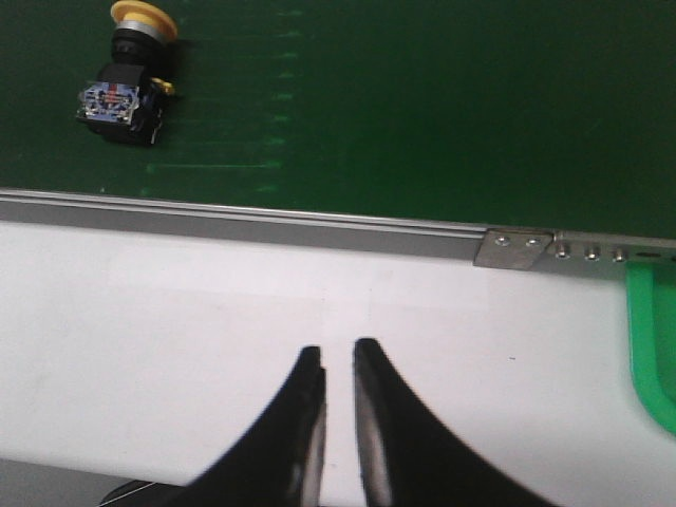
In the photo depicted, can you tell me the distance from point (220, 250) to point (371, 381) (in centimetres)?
28.6

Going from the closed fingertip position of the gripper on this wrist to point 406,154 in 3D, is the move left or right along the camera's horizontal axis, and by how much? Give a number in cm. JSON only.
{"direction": "right", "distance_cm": 3.8}

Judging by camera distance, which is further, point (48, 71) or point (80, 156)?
point (48, 71)

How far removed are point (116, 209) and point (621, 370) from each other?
32.1 centimetres

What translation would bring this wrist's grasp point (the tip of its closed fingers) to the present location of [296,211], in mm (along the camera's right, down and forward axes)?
(-25, -49, 177)

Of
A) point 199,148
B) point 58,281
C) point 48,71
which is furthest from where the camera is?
point 58,281

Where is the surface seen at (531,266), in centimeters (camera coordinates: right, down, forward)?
(12.7, 1.6, 33.7)

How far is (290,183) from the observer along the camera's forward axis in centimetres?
29.8

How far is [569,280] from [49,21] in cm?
38.1

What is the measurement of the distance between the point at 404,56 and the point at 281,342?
19.5 cm

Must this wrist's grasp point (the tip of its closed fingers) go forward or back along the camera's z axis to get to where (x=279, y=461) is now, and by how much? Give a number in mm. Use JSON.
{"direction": "back", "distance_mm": 46}

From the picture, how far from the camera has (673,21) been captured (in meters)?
0.302

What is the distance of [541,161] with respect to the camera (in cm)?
28.5

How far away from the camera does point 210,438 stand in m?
0.325

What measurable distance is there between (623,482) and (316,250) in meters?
0.226

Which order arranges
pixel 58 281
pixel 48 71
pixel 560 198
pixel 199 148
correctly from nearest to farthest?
pixel 560 198, pixel 199 148, pixel 48 71, pixel 58 281

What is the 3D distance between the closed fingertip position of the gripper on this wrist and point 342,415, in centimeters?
21.8

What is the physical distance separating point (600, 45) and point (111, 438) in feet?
1.240

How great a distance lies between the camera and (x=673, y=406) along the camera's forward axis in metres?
0.275

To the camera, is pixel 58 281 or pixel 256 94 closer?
pixel 256 94

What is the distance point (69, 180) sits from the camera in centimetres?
31.3

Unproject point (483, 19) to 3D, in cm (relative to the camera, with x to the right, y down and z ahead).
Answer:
(8.9, -13.3, 31.5)

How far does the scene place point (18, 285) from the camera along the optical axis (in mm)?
371

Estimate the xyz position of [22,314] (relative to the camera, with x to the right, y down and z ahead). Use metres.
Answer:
(-0.216, 0.051, 0.364)

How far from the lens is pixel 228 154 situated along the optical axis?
0.308 meters

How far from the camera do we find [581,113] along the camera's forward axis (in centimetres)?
29.0

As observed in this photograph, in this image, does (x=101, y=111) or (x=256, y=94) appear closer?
(x=101, y=111)
